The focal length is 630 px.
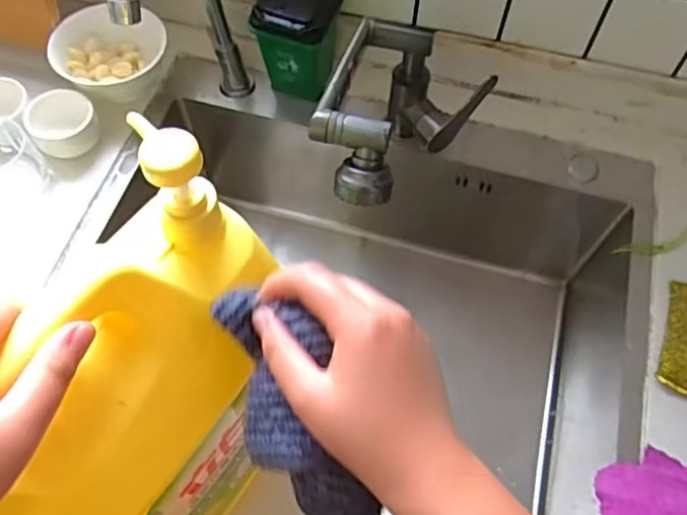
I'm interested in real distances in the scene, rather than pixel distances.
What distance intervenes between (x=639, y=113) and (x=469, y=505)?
1.914 ft

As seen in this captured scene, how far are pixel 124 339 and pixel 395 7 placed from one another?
0.525 metres

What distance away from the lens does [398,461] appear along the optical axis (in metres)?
0.291

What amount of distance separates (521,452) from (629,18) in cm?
48.7

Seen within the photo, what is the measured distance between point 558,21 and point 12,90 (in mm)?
590

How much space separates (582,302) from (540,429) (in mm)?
160

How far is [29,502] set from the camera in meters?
0.298

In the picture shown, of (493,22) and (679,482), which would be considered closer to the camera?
(679,482)

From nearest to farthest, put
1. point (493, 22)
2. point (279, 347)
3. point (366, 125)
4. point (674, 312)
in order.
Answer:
1. point (279, 347)
2. point (366, 125)
3. point (674, 312)
4. point (493, 22)

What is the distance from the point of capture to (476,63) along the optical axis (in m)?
0.729

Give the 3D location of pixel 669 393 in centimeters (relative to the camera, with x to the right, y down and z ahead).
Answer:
(29.9, 12.5, 57.6)

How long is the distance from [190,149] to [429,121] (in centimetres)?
39.6

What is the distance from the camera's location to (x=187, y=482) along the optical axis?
0.375m

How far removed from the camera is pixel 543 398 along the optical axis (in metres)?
0.762

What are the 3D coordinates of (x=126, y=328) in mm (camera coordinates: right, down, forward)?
(-112, 37, 322)

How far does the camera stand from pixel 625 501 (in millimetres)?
531

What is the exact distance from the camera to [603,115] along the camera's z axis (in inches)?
28.34

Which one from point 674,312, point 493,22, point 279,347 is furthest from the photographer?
point 493,22

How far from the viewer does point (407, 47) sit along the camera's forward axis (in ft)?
2.017

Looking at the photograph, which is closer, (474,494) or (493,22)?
(474,494)

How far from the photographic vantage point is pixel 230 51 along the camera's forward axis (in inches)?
27.22

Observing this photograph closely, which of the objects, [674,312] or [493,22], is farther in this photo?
[493,22]

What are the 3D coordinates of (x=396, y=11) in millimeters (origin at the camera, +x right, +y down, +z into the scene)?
(59, -275, 703)
